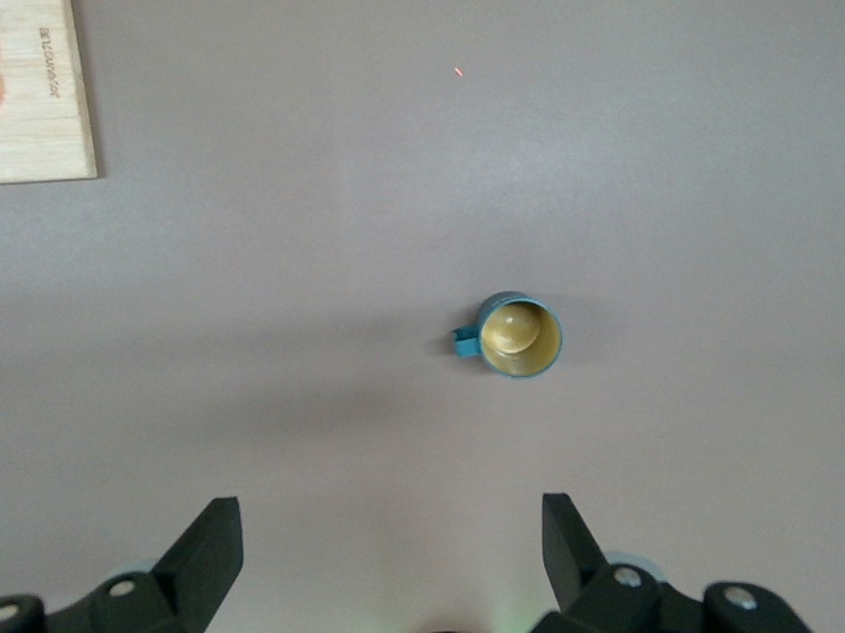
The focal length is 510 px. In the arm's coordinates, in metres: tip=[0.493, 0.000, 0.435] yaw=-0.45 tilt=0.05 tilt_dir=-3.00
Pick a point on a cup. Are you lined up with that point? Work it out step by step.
Cup: pixel (515, 332)
Spot straight below the gripper: (429, 315)
Gap right in the picture ≈ 0.098 m
Gap up in the picture ≈ -0.019 m
Picture right, in the arm's axes = (cos(yaw), sin(yaw)) = (cos(-0.45), sin(-0.45)) = (0.900, -0.435)
Picture up, in the arm's axes = (-sin(yaw), cos(yaw)) = (0.435, 0.900)
Move = gap right * picture right + gap up * picture up = 0.098 * (0.900, -0.435) + (-0.019) * (0.435, 0.900) = (0.080, -0.060) m
Target = tip + move = (0.493, 0.000) + (0.080, -0.060) = (0.573, -0.060) m
Length of the move = sqrt(0.080^2 + (-0.060)^2) = 0.100 m
Lined up (within 0.02 m)? 0.100 >= 0.02, so no
